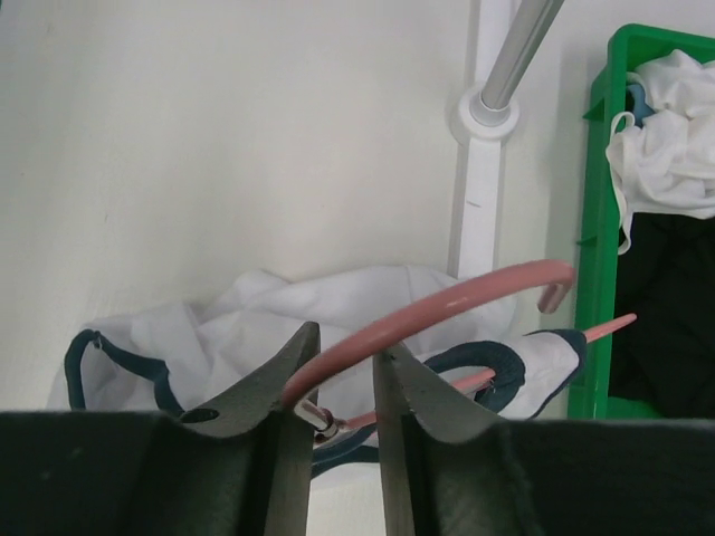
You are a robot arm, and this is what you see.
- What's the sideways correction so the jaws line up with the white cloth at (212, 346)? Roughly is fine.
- 98 millimeters to the left, approximately.
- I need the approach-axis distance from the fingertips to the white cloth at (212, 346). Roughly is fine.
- 77 millimeters forward.
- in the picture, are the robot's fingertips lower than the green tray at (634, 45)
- Yes.
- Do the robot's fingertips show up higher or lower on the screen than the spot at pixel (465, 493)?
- In the camera image, the robot's fingertips appear higher than the spot at pixel (465, 493).
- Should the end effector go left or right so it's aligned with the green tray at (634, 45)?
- The answer is right.
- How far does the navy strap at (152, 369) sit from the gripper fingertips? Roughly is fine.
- About 236 millimeters from the navy strap at (152, 369).
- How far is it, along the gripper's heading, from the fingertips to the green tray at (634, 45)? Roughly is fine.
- Looks like 310 millimeters.
